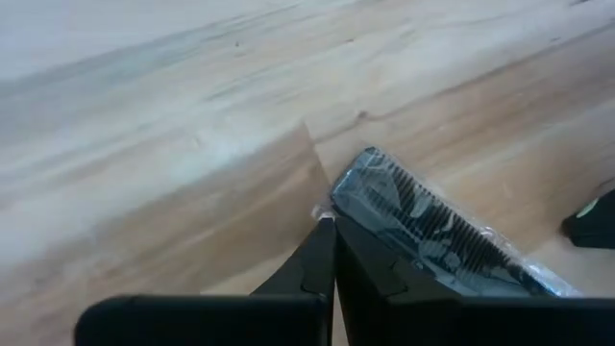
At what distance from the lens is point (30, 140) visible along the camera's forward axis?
9.9 cm

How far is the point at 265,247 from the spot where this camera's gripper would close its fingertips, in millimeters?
27

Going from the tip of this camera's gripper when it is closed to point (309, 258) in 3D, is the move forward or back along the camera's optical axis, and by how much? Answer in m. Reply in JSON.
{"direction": "back", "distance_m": 0.037}

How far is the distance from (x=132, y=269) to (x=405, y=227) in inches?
3.86

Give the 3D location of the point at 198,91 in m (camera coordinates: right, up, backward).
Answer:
(-0.040, 0.031, -0.113)

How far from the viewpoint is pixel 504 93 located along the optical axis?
142 mm

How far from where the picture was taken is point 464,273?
12.4 cm

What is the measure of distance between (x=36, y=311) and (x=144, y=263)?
0.03 meters

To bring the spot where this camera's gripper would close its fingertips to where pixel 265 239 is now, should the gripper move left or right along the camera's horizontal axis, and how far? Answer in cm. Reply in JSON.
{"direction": "left", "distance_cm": 2.6}

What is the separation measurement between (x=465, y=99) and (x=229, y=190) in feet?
0.36

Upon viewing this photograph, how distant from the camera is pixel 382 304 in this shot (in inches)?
2.31

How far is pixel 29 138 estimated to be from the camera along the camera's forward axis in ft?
0.33

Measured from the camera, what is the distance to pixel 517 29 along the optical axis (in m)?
0.15

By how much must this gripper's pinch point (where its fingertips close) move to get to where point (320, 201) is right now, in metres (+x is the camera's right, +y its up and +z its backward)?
(-0.006, 0.009, -0.008)

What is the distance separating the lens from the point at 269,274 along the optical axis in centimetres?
11.1

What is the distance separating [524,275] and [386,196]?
0.07m

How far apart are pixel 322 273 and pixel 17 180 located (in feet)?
0.34

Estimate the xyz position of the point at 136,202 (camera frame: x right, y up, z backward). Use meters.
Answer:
(-0.058, -0.009, -0.104)

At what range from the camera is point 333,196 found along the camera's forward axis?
0.12m

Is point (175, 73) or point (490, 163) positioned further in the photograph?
point (490, 163)

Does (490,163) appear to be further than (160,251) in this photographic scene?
Yes

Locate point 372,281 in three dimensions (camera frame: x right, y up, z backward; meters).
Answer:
(0.013, -0.022, -0.064)

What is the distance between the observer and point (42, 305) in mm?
95

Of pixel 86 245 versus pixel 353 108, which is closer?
pixel 86 245
